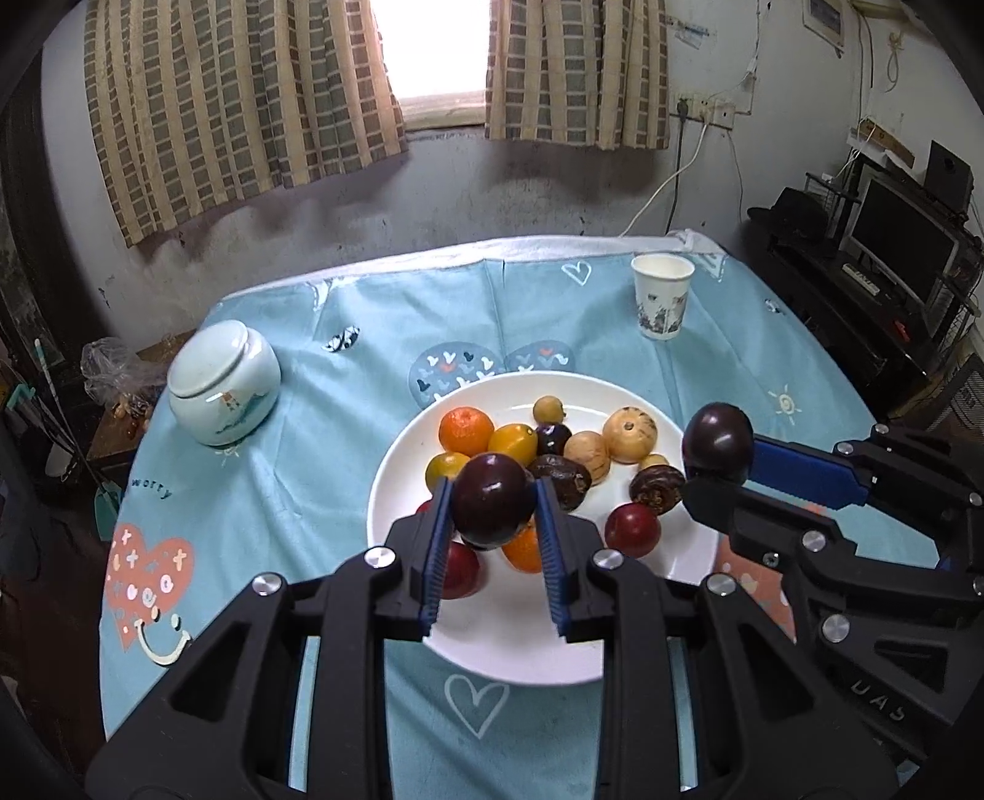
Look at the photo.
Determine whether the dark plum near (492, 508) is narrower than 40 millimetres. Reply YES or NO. YES
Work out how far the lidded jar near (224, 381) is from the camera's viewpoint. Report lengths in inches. 11.5 inches
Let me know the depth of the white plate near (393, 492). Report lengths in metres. 0.269 metres
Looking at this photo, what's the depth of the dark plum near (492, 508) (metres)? 0.103 metres
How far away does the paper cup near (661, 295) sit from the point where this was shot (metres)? 0.361 metres
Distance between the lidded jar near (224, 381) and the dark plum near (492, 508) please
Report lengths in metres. 0.317 metres
